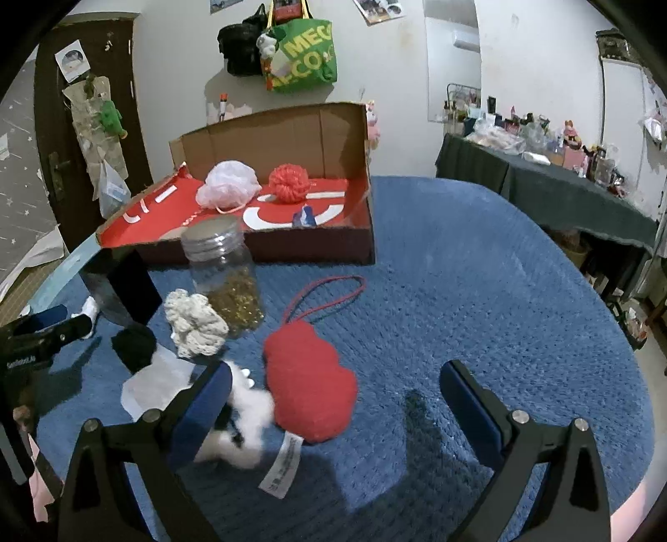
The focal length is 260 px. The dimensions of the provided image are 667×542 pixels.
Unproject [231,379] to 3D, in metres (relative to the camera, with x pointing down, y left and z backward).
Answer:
(0.042, 0.049, -0.108)

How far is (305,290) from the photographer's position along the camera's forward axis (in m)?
0.206

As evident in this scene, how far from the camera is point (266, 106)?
1.050 m

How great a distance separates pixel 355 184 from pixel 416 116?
3.398 ft

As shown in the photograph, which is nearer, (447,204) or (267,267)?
(267,267)

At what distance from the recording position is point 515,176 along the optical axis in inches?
21.97

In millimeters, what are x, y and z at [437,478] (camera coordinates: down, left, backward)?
(92, -50, -92)

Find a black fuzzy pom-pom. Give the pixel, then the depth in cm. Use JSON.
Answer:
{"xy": [134, 346], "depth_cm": 13.6}

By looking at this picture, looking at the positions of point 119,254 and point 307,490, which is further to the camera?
point 119,254

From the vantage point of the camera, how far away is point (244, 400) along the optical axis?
0.121 meters

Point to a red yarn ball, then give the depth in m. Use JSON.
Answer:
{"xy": [290, 182], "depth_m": 0.329}

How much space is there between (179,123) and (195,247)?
1614 millimetres

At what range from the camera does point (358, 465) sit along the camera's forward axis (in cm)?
10.3

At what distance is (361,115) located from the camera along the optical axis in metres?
0.332

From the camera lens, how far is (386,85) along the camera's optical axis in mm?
937

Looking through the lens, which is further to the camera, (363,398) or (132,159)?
(132,159)

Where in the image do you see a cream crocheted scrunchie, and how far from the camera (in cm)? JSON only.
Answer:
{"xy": [194, 327], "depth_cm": 14.8}

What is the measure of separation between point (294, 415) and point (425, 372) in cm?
8.1

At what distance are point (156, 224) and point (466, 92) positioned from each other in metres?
1.423

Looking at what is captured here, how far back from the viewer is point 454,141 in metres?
0.933

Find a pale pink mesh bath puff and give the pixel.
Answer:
(229, 186)
